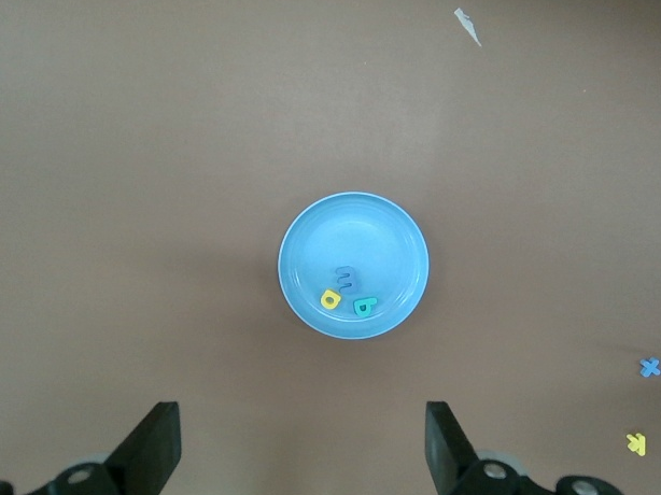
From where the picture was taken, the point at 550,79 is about 53.6 centimetres away.
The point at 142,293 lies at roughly 57.7 centimetres from the camera.
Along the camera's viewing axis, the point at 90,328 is 58.4 centimetres out.
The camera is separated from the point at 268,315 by 58.2 centimetres.
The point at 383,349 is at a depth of 59.1 centimetres.
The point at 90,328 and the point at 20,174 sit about 22.6 centimetres from each other.
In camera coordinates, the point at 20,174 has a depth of 55.1 centimetres.
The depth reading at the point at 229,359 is 59.2 centimetres.
